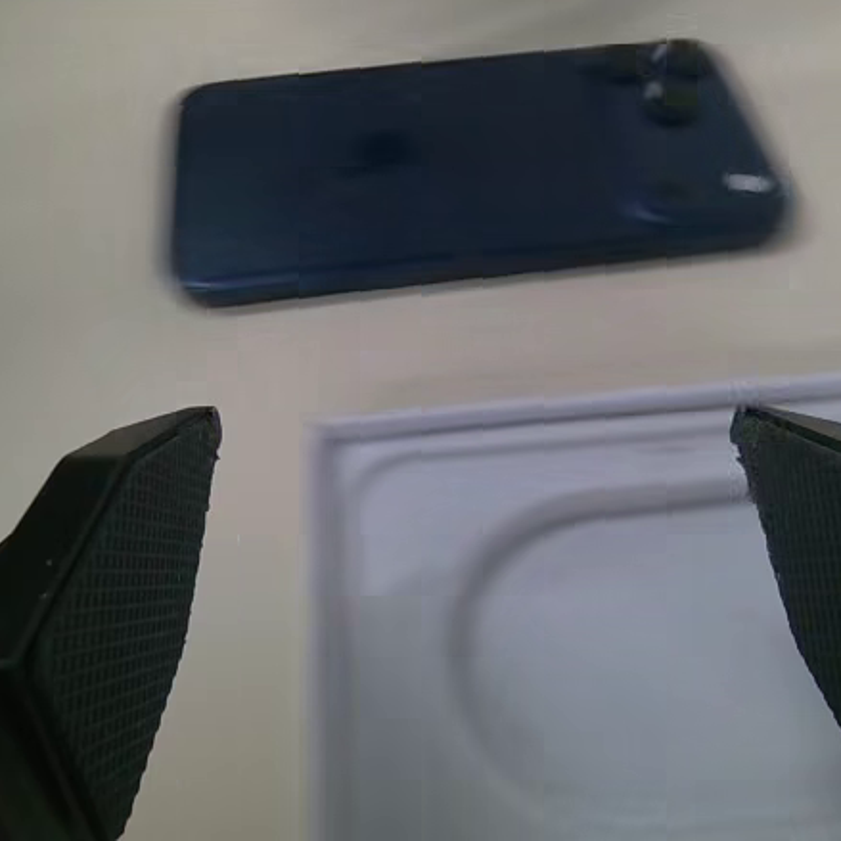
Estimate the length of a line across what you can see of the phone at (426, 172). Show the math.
Actual span ≈ 15.2 cm
Opposite edges: (175, 199), (755, 137)
Apparent span = √((755 − 175)² + (199 − 137)²) = 583 px
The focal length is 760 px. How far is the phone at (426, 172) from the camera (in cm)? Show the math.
Distance = focal length × actual span / apparent span = 760 × 15.2 / 583 = 19.8 cm
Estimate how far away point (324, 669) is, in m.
0.135
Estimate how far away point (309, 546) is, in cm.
14.8
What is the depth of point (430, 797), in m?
0.125
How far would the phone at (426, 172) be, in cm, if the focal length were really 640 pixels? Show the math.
Distance = focal length × actual span / apparent span = 640 × 15.2 / 583 = 16.7 cm
